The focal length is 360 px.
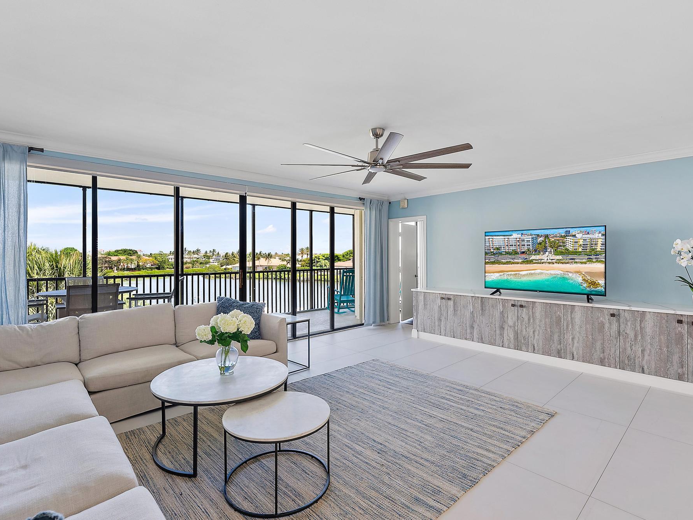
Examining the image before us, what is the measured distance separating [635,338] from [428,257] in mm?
3101

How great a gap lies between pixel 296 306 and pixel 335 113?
13.0 ft

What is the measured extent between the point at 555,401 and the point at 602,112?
2.52m

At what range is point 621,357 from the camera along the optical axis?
156 inches

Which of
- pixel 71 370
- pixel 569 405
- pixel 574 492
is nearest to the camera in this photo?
pixel 574 492

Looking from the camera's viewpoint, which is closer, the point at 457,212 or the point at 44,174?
the point at 44,174

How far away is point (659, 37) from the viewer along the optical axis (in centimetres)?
192

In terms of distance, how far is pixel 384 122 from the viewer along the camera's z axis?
3.04 m

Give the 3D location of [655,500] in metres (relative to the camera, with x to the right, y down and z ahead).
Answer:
(1.70, 1.33, 2.06)

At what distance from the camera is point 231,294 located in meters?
5.14

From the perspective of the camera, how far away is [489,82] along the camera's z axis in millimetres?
2382

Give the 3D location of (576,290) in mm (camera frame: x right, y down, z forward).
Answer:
(2761, 368, 4460)

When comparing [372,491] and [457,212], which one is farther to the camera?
[457,212]

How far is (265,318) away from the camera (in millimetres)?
4002

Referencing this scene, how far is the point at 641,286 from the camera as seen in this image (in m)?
4.30

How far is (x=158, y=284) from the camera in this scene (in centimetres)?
473

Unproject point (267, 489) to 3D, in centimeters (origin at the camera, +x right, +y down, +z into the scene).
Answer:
(-47, 136, 213)

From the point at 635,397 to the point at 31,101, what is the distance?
222 inches

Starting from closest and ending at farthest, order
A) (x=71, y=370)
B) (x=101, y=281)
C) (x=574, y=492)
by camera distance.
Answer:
(x=574, y=492) < (x=71, y=370) < (x=101, y=281)

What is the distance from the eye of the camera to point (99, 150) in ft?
12.1

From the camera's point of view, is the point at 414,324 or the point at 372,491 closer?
the point at 372,491

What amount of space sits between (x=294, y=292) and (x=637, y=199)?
4.53m

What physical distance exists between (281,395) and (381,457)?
0.80 meters
